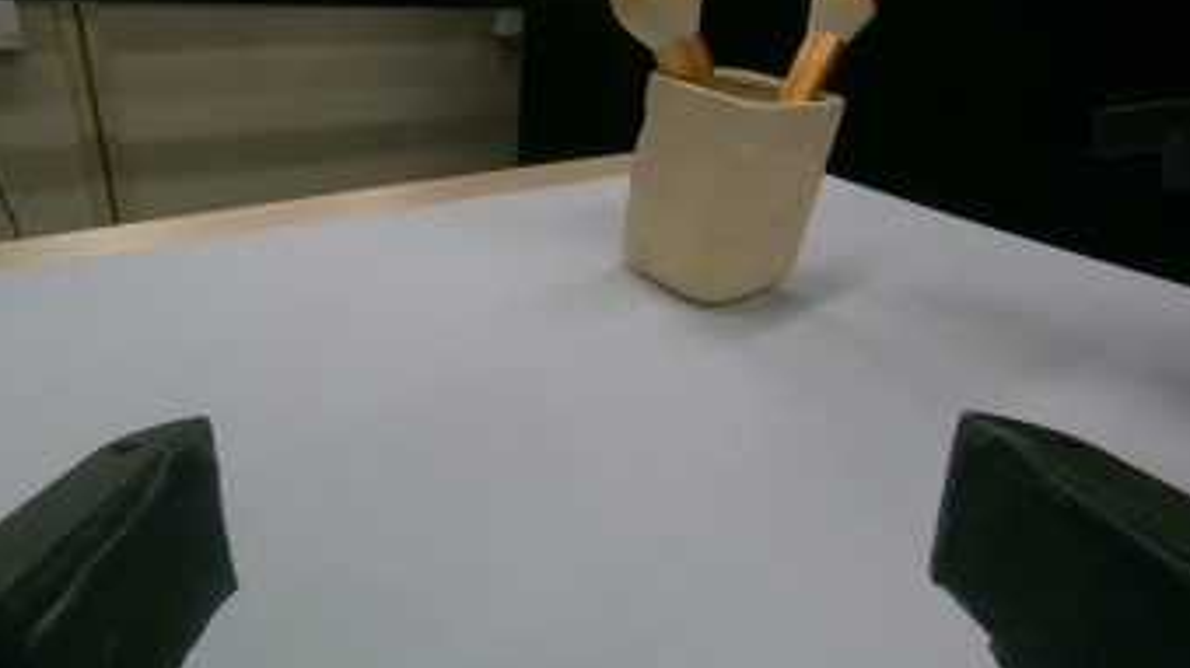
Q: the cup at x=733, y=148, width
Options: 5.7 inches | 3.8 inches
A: 3.8 inches
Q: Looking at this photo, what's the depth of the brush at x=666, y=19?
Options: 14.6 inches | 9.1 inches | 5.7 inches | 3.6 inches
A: 14.6 inches
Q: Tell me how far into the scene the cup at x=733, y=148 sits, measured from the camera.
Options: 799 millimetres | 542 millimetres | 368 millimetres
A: 368 millimetres
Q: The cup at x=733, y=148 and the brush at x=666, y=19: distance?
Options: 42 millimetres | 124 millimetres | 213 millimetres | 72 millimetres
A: 72 millimetres
